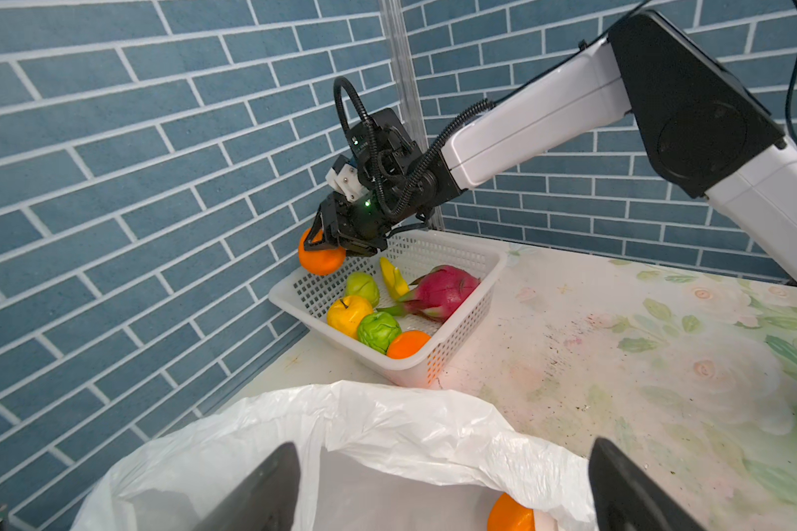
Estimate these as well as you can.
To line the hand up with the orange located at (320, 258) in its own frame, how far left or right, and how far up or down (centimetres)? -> Left by 17.2 cm / down by 12.8 cm
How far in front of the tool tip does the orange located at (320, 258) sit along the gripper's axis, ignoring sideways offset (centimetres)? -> 38.2 cm
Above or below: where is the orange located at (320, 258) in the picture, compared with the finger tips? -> Above
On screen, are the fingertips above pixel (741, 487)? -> Yes
